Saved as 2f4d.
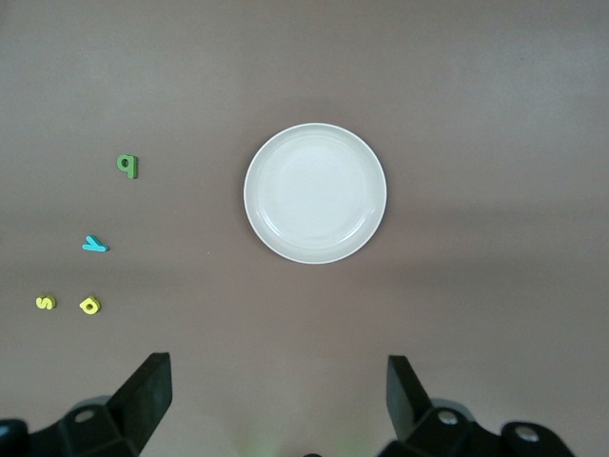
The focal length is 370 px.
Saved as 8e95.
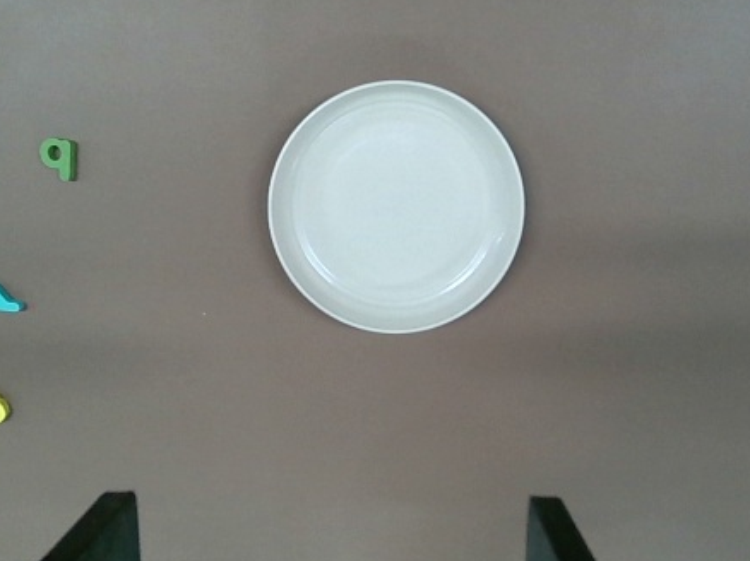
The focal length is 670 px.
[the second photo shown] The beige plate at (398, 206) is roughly 20.0 cm across.
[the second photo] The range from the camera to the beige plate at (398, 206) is 53.2 cm.
